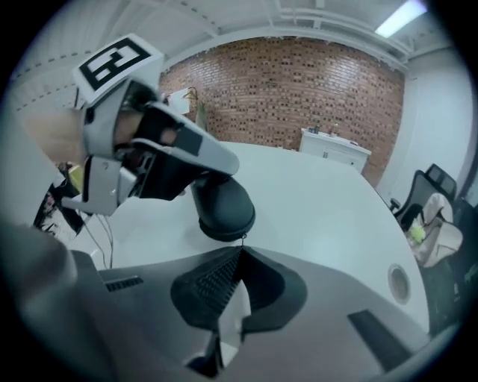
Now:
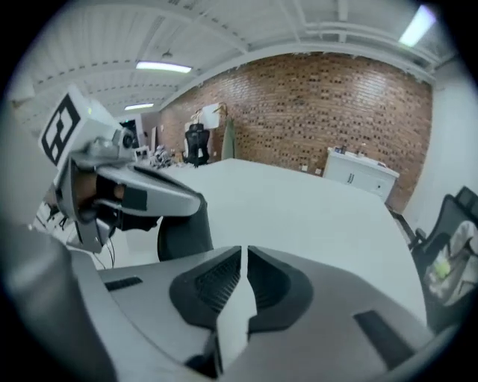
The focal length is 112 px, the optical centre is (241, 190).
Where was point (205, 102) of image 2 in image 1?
[172, 88]
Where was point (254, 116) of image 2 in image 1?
[226, 99]
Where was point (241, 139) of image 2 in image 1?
[214, 123]
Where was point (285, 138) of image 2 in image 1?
[259, 120]
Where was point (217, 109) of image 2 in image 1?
[187, 94]
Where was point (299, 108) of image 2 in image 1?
[271, 91]
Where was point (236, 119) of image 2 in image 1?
[207, 103]
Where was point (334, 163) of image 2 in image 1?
[309, 142]
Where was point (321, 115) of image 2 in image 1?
[294, 97]
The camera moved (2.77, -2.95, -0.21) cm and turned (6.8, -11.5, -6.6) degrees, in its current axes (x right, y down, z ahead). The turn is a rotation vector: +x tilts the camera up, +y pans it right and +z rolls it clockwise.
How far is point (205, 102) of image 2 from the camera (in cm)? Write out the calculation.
In image 1: (172, 88)
Lens distortion: too large to triangulate
Depth ≈ 252.7 cm
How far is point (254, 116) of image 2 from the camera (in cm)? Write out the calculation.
In image 1: (226, 99)
Lens distortion: too large to triangulate
Depth ≈ 200.0 cm
